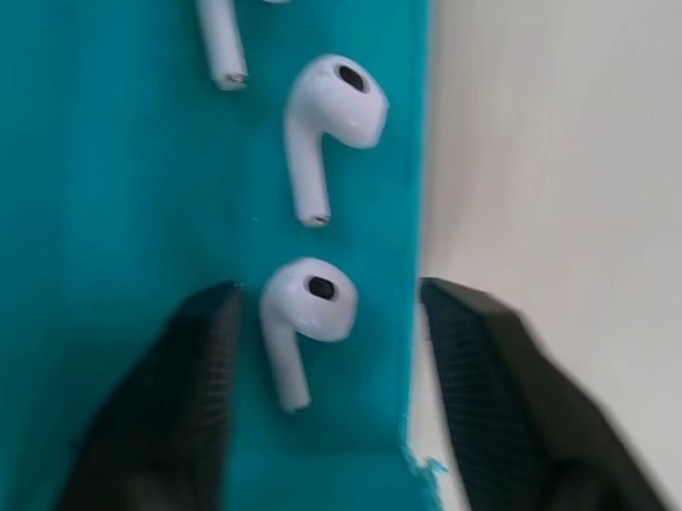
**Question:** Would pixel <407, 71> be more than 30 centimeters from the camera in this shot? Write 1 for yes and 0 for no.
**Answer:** 0

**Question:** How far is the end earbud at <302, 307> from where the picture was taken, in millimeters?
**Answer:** Around 104 millimeters.

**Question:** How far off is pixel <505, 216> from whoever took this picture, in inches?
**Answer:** About 5.0 inches.

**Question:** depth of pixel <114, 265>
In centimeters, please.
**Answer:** 9.7 centimeters, roughly.

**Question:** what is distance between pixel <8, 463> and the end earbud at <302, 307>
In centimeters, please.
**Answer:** They're about 5.6 centimeters apart.

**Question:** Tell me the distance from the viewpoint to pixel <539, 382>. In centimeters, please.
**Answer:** Its depth is about 6.6 centimeters.

